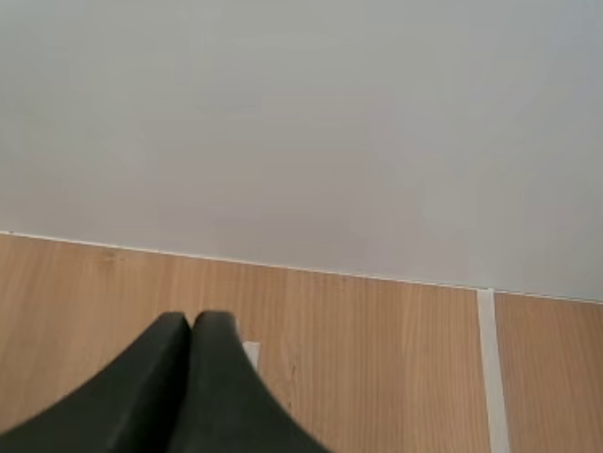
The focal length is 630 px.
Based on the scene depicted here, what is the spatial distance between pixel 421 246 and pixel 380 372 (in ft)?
0.291

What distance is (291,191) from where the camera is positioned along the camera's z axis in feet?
1.235

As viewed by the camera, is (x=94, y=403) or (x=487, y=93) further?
(x=487, y=93)

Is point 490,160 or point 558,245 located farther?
point 558,245

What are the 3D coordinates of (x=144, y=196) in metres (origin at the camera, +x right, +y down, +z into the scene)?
(-0.100, -0.019, 0.397)

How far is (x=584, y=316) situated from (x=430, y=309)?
4.35 inches

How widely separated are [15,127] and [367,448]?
0.288 m

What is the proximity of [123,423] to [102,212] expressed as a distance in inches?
14.43

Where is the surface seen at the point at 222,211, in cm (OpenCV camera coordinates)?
(-5.1, -1.0, 40.3)

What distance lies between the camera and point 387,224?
40.0 cm

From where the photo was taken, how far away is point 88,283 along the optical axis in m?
0.446

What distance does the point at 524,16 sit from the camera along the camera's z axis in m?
0.249

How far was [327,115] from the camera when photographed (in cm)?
31.2

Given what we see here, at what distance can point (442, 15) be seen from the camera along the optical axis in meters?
0.251

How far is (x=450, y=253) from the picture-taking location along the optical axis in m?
0.427

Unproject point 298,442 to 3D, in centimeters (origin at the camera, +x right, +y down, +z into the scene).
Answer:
(0.0, 2.4, 7.4)

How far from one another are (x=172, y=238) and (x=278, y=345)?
4.13 inches

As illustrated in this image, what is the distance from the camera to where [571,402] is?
1.420ft

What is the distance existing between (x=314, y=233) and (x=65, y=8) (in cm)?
21.7

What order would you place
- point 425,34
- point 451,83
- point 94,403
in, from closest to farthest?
point 94,403 → point 425,34 → point 451,83

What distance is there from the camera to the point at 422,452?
40.9cm

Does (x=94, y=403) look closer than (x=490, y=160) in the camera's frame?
Yes

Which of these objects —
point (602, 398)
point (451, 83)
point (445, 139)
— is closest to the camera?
point (451, 83)
